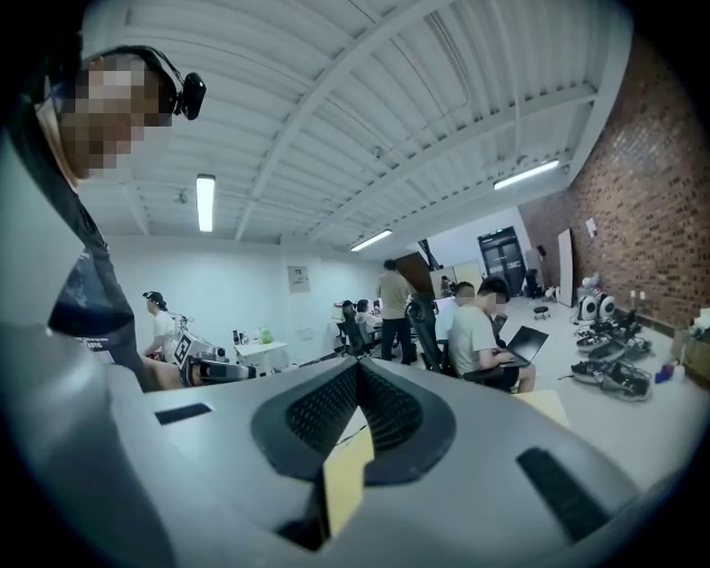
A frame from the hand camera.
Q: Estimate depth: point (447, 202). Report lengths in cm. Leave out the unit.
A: 308.8
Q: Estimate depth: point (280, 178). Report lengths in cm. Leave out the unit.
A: 197.6
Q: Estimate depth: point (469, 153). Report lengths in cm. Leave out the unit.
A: 184.1
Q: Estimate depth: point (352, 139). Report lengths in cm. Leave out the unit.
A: 159.2
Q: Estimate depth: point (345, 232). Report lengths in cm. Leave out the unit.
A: 411.6
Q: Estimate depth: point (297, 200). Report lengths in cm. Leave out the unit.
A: 255.4
